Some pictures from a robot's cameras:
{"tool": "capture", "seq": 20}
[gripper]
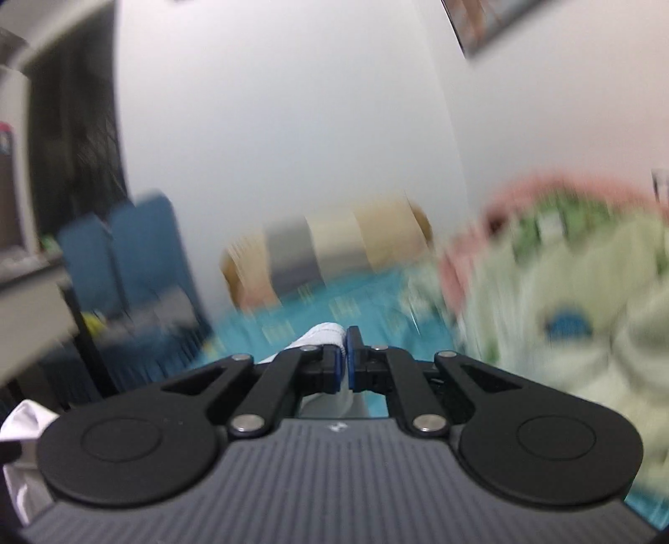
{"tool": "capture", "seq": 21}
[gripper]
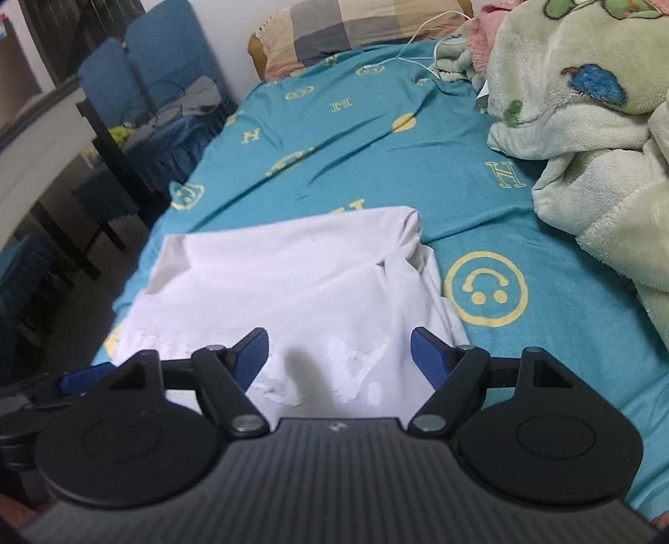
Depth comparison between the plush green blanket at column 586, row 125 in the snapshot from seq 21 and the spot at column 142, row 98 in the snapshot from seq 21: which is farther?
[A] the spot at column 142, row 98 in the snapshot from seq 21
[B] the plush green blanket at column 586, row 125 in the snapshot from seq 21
A
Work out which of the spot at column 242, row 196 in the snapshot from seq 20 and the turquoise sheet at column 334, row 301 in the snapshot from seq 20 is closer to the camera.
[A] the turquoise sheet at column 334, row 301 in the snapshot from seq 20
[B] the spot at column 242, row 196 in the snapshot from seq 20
A
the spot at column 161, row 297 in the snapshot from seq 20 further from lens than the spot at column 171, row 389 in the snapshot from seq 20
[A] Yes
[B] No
A
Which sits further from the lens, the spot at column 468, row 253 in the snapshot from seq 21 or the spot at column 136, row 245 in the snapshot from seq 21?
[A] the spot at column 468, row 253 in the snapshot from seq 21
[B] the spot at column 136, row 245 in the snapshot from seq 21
B
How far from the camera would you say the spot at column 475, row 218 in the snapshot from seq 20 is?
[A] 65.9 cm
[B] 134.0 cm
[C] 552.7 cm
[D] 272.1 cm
B
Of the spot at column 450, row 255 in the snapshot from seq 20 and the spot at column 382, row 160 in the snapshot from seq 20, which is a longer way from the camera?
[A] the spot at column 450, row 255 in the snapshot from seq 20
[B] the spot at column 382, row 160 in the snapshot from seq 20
B
